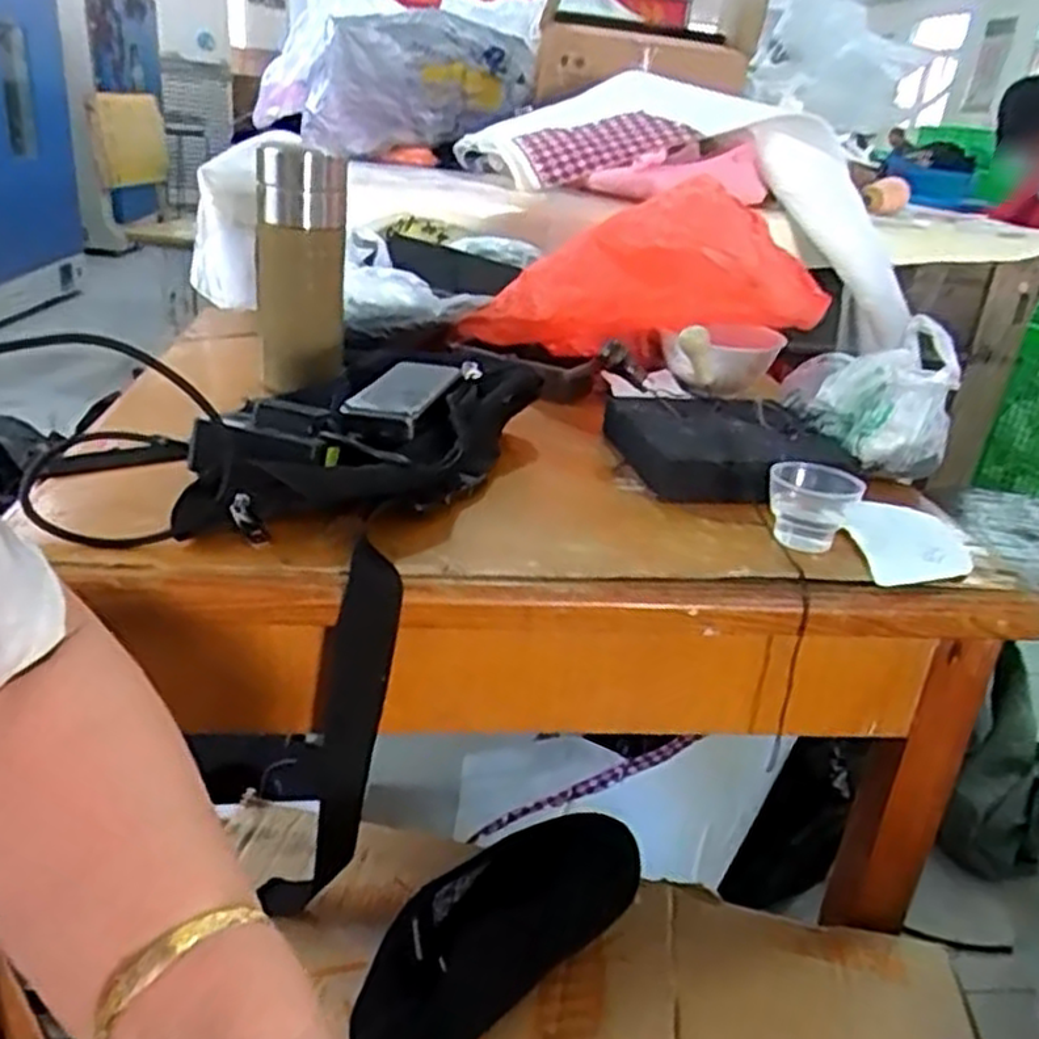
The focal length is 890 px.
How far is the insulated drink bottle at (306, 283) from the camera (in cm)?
70.1
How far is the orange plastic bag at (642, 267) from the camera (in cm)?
80.0
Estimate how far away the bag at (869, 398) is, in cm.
68.7
